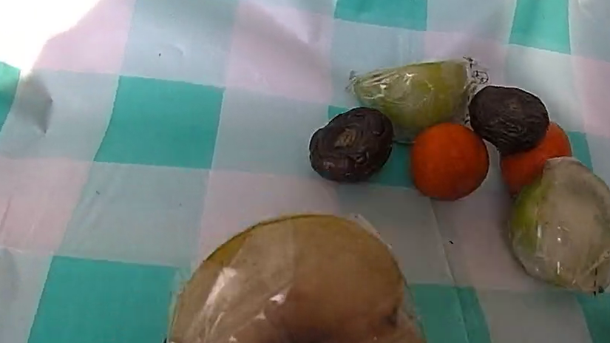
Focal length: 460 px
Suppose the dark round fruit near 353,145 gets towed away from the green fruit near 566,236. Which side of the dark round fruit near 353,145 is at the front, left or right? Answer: left
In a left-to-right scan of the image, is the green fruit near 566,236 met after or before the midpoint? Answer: after
